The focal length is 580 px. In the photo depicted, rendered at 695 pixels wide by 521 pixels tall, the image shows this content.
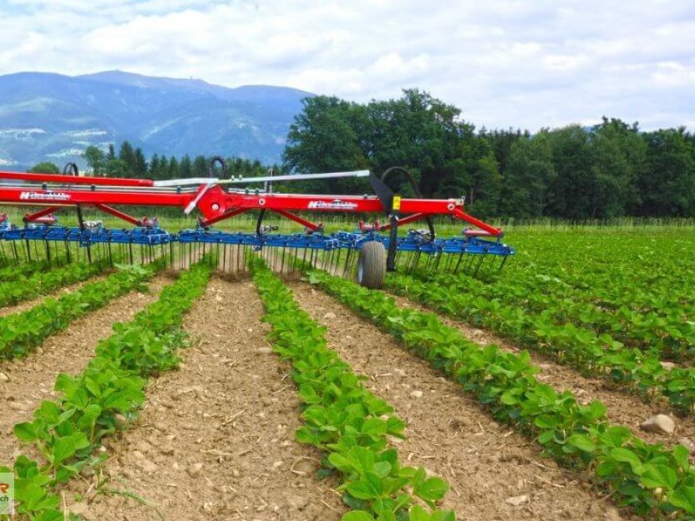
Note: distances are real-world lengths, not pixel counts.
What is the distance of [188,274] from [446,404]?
5742 mm

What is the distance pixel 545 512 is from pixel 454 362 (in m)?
1.84

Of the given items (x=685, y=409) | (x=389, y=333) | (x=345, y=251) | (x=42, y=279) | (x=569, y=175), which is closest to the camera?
(x=685, y=409)

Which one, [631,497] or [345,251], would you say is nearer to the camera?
[631,497]

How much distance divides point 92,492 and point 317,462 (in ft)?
3.70

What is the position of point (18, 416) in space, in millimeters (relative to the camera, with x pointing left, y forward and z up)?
(2048, 3600, -970)

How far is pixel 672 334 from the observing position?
5.12 meters

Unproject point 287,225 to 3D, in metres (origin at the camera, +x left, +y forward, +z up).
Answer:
(2.26, 22.00, 1.34)

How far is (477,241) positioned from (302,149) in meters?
44.5

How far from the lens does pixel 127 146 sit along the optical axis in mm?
68549

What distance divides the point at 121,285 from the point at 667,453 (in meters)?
6.56

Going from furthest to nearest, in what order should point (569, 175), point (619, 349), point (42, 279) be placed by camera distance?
point (569, 175) > point (42, 279) > point (619, 349)

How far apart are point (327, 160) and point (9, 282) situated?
4661 cm

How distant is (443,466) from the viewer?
10.7ft

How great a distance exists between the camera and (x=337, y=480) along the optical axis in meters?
2.93

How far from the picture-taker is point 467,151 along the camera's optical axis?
59.7 metres

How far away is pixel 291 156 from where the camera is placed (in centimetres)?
5270

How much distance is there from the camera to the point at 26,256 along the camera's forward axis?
38.6 ft

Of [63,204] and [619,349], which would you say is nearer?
[619,349]

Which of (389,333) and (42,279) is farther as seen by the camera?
(42,279)

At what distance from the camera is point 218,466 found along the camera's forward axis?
10.7ft

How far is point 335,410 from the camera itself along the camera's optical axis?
10.3ft

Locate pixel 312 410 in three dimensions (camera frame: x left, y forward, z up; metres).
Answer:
(0.19, 3.13, -0.80)
